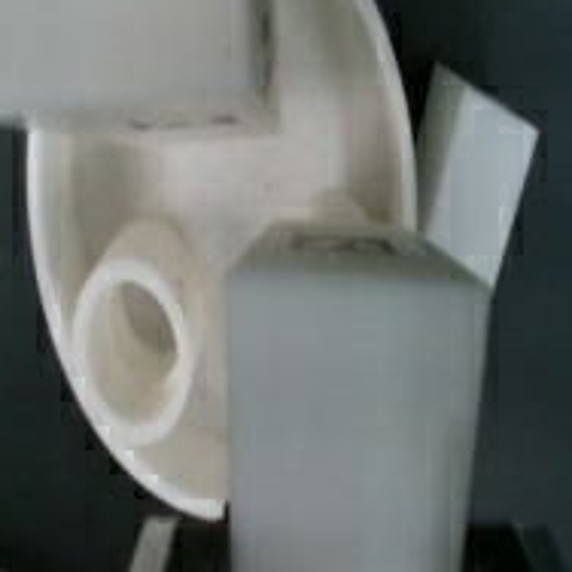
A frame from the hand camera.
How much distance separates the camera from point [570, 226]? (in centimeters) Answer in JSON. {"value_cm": 15.8}
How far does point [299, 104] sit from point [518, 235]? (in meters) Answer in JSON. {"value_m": 0.079}
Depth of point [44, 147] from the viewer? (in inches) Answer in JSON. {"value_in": 5.2}
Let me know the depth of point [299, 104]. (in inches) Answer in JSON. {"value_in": 5.7}
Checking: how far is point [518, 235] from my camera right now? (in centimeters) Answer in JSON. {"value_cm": 15.9}
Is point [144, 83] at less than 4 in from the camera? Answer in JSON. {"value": true}
